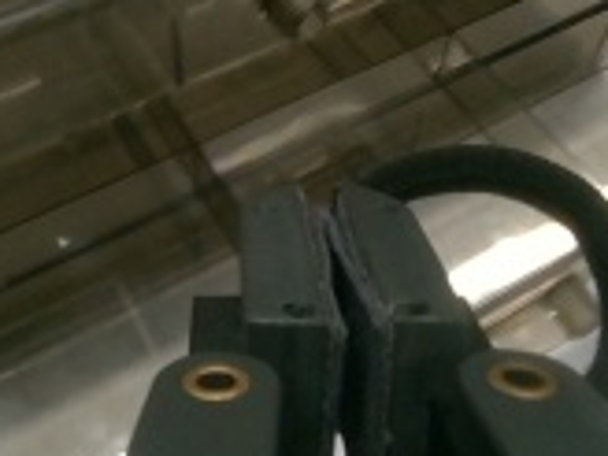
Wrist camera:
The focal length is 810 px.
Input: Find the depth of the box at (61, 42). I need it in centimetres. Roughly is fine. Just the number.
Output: 14
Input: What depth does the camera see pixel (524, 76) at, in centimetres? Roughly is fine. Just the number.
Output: 26
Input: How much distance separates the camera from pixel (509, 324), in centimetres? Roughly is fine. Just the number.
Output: 16
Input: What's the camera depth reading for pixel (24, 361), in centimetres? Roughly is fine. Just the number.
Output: 20
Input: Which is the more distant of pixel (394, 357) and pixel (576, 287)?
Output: pixel (576, 287)
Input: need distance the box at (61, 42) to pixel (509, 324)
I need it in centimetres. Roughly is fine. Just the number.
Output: 10
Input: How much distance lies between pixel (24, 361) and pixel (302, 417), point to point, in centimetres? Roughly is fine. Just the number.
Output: 14
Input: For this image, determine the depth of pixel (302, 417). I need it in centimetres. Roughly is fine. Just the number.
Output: 8
